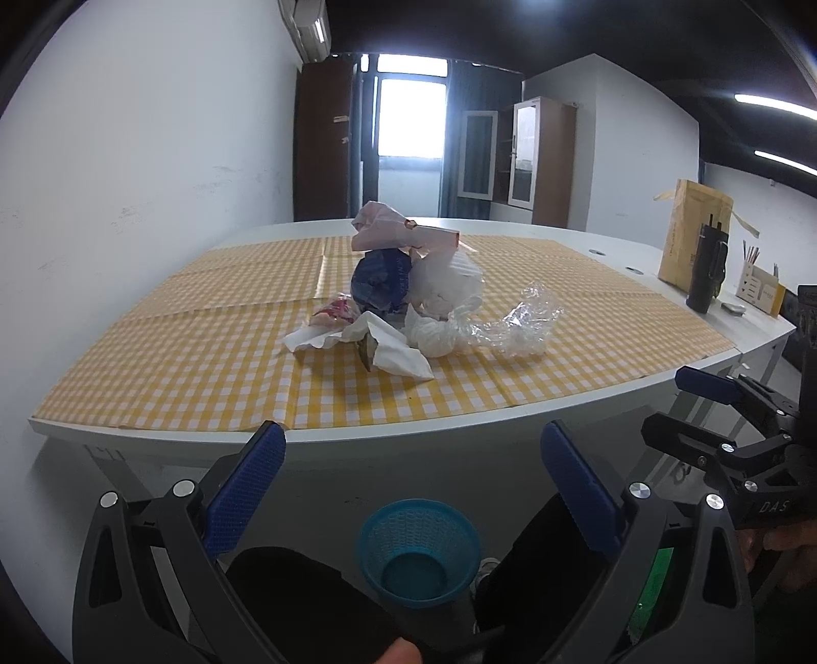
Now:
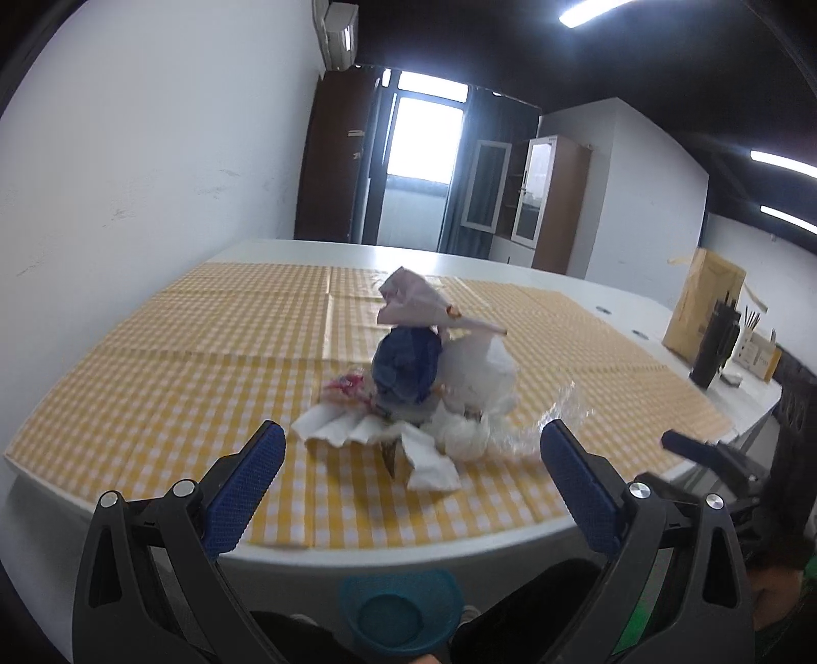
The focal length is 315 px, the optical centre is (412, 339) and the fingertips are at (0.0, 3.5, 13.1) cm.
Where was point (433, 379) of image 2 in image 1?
[405, 291]
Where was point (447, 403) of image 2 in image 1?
[418, 309]
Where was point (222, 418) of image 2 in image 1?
[224, 348]
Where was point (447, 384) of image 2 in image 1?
[419, 296]
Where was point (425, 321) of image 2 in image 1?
[389, 239]
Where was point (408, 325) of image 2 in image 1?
[378, 247]
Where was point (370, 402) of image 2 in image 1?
[353, 319]
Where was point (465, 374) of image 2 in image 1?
[433, 282]
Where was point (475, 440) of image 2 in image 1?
[444, 334]
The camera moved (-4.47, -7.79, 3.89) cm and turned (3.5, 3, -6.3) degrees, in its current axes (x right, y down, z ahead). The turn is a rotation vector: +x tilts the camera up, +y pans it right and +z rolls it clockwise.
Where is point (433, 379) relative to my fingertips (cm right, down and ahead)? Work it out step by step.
In image 1: (405, 291)
Lens distortion: small
With the camera's turn undone = (405, 291) rotated by (-3.5, -3, 6.3) degrees = (393, 309)
Shift in y = 309 − 379 = -70 px
Pixels from centre = 309 − 339 = -30 px
Depth = (focal length × move down − pixels from centre × move ahead) / shift = (315 × (-7.79) − (-30) × 3.89) / (-70) = (-2453.85 − (-116.7)) / (-70) = -2337.15 / (-70) = 33.4 cm
Right of the camera = (x − centre x) × depth / focal length = (433 − 412) × 33.4 / 315 = 2.2 cm
Down from the camera = (y − centre y) × depth / focal length = (379 − 339) × 33.4 / 315 = 4.2 cm
From the fingertips = (right, down, depth) − fingertips = (2.2, 4.2, 33.4) − (0.0, 3.5, 13.1) = (2.2, 0.7, 20.3) cm
Is that point where the fingertips would close? no
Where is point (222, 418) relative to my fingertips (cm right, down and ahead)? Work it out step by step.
In image 1: (224, 348)
Lens distortion: too large to triangulate
Depth ≈ 28.0 cm
Right of the camera ≈ -20.0 cm
Down from the camera ≈ 8.3 cm
From the fingertips = (right, down, depth) − fingertips = (-20.0, 8.3, 28.0) − (0.0, 3.5, 13.1) = (-20.0, 4.8, 14.9) cm
Is that point where the fingertips would close? no
